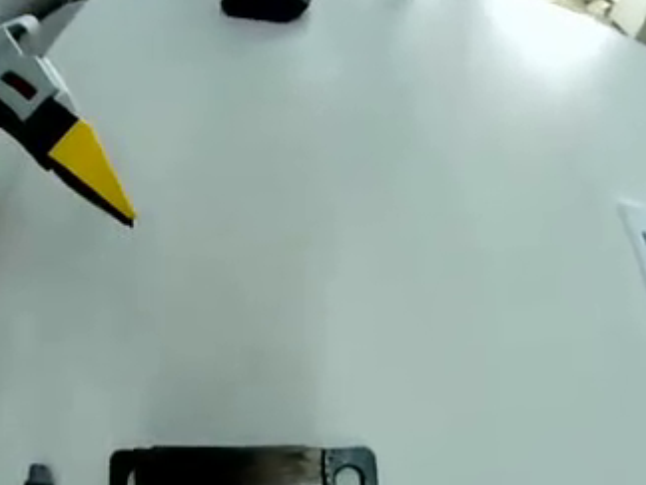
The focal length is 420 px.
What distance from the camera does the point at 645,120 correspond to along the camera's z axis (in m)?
0.41

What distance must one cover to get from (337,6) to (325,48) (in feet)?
0.35

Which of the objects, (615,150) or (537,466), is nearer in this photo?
(537,466)

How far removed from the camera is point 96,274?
0.790 ft

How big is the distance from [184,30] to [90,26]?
148 mm

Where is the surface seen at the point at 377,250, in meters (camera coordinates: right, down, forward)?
(0.034, 0.005, 0.261)

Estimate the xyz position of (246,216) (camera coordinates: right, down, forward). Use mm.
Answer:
(-49, -17, 269)

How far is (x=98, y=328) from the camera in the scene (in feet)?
0.73

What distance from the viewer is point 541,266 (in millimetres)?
267

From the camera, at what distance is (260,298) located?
23.8 centimetres

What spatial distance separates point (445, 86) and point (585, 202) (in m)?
0.16

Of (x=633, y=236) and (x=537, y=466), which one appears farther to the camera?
(x=633, y=236)

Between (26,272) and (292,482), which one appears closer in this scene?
(292,482)

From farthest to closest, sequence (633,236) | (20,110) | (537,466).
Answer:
(633,236), (537,466), (20,110)

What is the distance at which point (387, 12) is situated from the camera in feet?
1.46

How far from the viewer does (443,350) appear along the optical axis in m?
0.23

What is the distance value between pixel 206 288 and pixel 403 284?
11.7 centimetres

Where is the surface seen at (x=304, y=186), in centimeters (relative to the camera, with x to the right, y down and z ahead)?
(-1.2, -3.8, 28.5)

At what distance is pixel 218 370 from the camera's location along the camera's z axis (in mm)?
214

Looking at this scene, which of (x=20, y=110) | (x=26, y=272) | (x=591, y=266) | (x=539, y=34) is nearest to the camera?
(x=20, y=110)

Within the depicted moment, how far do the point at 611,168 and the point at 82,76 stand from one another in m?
0.52

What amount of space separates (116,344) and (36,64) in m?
0.16

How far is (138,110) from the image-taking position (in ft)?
1.07
